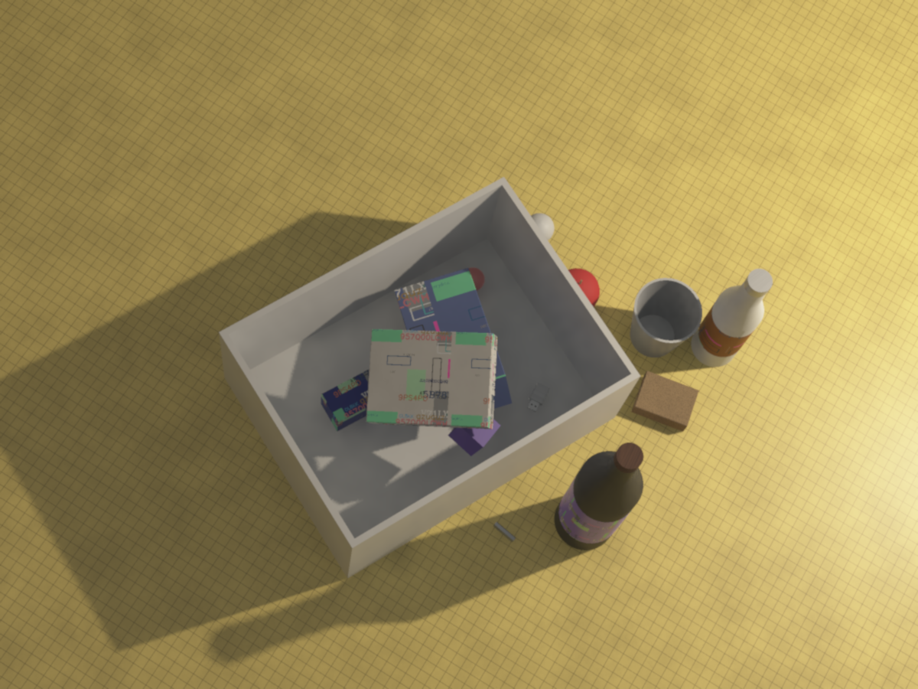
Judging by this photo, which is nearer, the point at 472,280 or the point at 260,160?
the point at 472,280

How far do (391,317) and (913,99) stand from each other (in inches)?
31.89

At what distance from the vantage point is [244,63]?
2.248m

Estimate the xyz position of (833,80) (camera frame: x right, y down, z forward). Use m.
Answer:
(0.525, -0.370, 2.326)

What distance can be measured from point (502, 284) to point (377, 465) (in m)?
0.296

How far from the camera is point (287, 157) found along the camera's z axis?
86.89 inches

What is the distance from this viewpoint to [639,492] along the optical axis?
189.5 centimetres

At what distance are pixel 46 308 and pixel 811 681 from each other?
1.064 m

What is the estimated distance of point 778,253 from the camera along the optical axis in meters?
2.228

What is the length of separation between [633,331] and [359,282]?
0.360 m

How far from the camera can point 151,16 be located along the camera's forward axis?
2.258 metres

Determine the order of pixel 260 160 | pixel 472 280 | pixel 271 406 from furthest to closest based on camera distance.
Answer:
pixel 260 160 → pixel 472 280 → pixel 271 406

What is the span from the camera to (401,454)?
6.831 ft

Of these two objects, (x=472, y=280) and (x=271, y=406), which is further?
(x=472, y=280)

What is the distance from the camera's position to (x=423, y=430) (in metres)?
2.095

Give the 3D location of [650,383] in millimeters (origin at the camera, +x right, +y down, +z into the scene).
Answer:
(245, 49, 2122)

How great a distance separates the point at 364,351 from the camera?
2123 mm

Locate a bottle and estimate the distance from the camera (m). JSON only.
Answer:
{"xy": [731, 320], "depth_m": 2.026}
